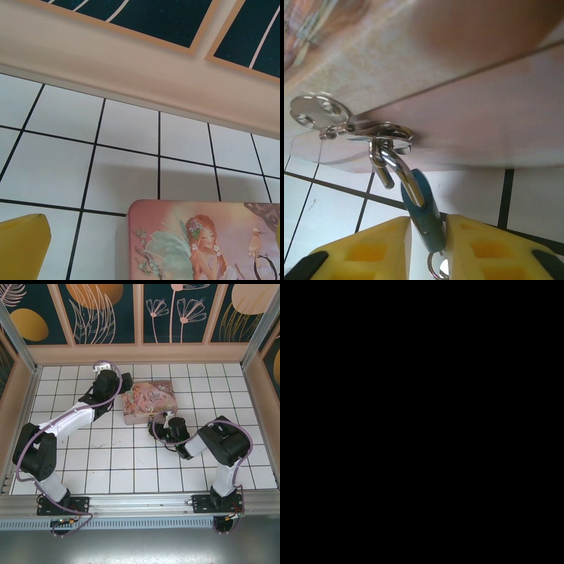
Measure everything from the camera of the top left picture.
in-plane offset from the gripper axis to the tin near (207, 245)	4.4 cm to the right, 11.4 cm down.
forward reach from the gripper tips to the tin near (207, 245)	8.3 cm.
